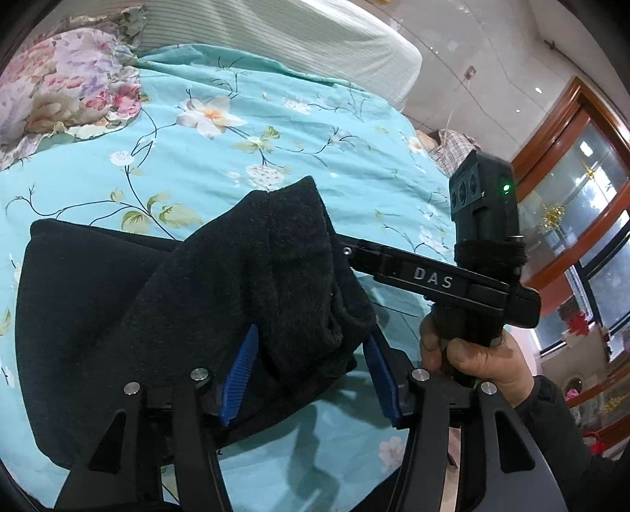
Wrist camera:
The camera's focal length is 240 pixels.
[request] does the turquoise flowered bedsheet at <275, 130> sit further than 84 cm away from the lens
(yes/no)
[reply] No.
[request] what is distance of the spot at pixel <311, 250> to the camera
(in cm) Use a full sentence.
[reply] In camera coordinates, the spot at pixel <311, 250> has a depth of 12.4 cm.
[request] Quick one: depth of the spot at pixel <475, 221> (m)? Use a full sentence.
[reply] From the viewpoint of this photo, the spot at pixel <475, 221> is 0.128 m away.
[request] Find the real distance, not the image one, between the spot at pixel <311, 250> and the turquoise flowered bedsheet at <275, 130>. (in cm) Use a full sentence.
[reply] The Euclidean distance from the spot at pixel <311, 250> to the turquoise flowered bedsheet at <275, 130> measures 30.0 cm.
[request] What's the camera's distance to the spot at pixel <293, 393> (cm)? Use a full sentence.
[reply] Seen from the camera, the spot at pixel <293, 393> lies at a depth of 13.8 cm.
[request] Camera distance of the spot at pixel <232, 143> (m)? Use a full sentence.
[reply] The spot at pixel <232, 143> appears at a camera distance of 0.299 m.
